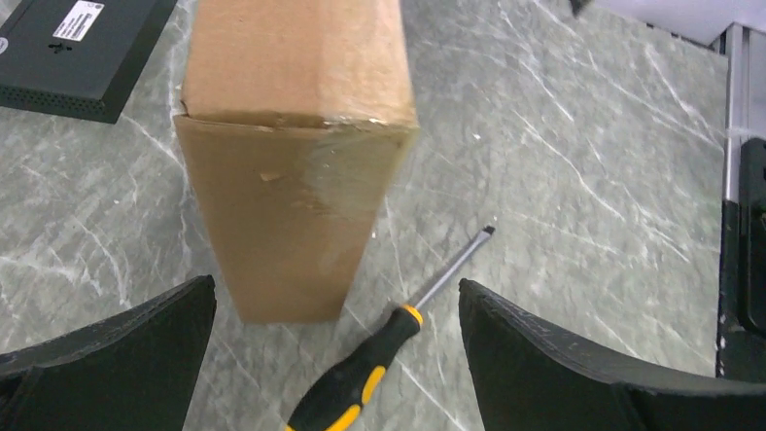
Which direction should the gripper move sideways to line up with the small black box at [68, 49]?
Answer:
left
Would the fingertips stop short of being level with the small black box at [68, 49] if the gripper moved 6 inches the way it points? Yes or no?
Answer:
yes
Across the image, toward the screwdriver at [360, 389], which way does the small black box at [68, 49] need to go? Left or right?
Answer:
right
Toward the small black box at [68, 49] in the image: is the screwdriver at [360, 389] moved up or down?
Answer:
up
